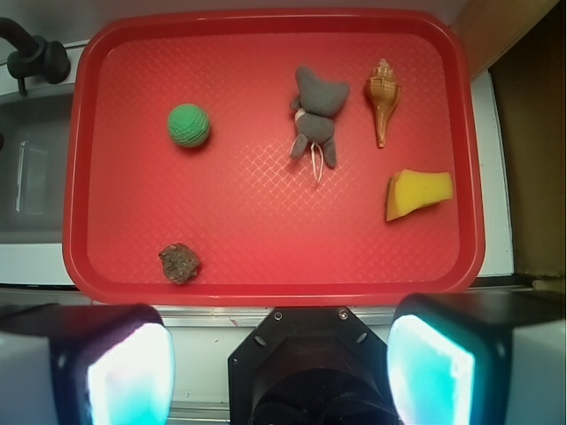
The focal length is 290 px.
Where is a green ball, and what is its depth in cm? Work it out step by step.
Location: (189, 126)
Edge pixels: (167, 125), (210, 125)
Apparent size = 210 - 167 = 43 px
Real size ≈ 4.2 cm
Distance = focal length * real size / apparent size = 290 * 4.2 / 43 = 28.3 cm
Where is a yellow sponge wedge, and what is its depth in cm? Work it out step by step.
Location: (416, 193)
Edge pixels: (387, 198), (450, 176)
Apparent size = sqrt((450 - 387)^2 + (198 - 176)^2) = 67 px
Real size ≈ 6.9 cm
Distance = focal length * real size / apparent size = 290 * 6.9 / 67 = 29.9 cm
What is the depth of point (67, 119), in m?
0.33
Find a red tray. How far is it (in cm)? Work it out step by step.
Location: (267, 292)
Edge pixels: (68, 162), (477, 155)
Apparent size = sqrt((477 - 68)^2 + (162 - 155)^2) = 409 px
Real size ≈ 42.4 cm
Distance = focal length * real size / apparent size = 290 * 42.4 / 409 = 30.1 cm
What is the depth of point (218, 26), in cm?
31.2
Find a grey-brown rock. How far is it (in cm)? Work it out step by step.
Location: (181, 264)
Edge pixels: (166, 247), (190, 278)
Apparent size = sqrt((190 - 166)^2 + (278 - 247)^2) = 39 px
Real size ≈ 3.8 cm
Distance = focal length * real size / apparent size = 290 * 3.8 / 39 = 28.3 cm
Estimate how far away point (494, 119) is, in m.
0.31
